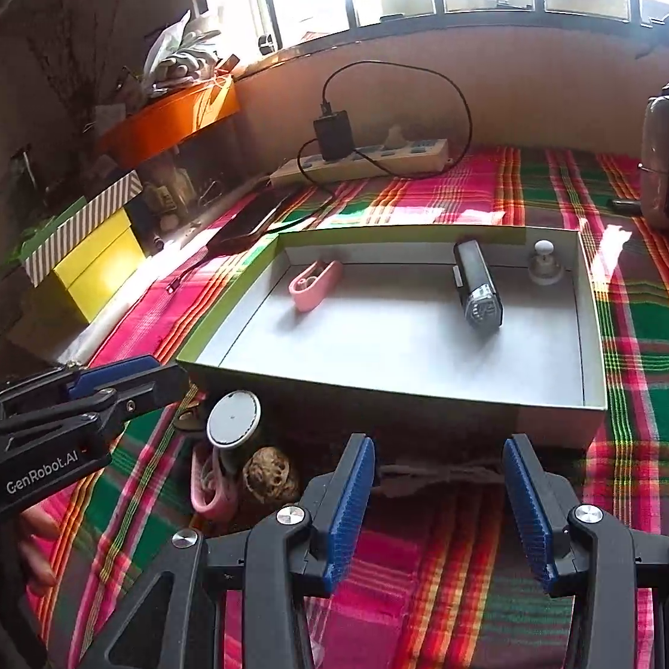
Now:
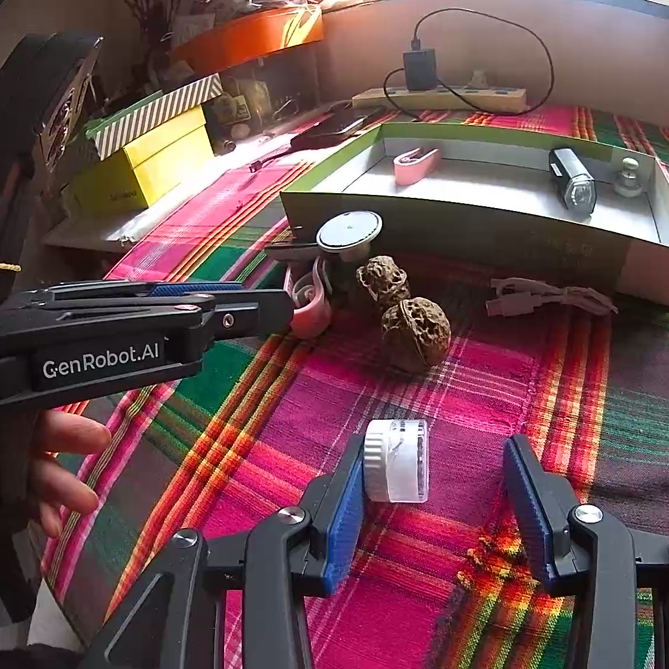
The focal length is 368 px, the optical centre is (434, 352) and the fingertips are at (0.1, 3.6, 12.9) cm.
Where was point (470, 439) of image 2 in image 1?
[358, 629]
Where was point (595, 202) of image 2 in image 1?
[503, 311]
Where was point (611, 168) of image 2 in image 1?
[525, 252]
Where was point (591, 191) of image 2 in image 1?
[495, 303]
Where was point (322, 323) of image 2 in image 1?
[229, 511]
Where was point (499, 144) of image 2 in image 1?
[402, 242]
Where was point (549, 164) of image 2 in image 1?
[452, 265]
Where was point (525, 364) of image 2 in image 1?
[409, 554]
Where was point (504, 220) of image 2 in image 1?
[378, 399]
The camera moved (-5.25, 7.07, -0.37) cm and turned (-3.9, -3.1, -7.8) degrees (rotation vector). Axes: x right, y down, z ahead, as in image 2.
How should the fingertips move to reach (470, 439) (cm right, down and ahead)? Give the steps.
In image 1: (358, 629)
Lens distortion: too large to triangulate
Estimated depth: about 13.3 cm
Right of the camera = (x - centre x) * depth / focal length = (470 - 434) * 13.3 / 368 = 1.3 cm
Down from the camera = (y - centre y) * depth / focal length = (439 - 352) * 13.3 / 368 = 3.1 cm
Offset = (right, down, depth) - fingertips = (1.3, 3.1, 13.3) - (0.1, 3.6, 12.9) = (1.2, -0.5, 0.4) cm
Between the fingers? yes
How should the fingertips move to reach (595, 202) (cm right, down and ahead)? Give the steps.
In image 1: (503, 311)
Lens distortion: too large to triangulate
Estimated depth: about 21.7 cm
Right of the camera: about 10.9 cm
Down from the camera: about -10.1 cm
Offset = (right, down, depth) - fingertips = (10.9, -10.1, 21.7) - (0.1, 3.6, 12.9) = (10.8, -13.7, 8.8) cm
Between the fingers? no
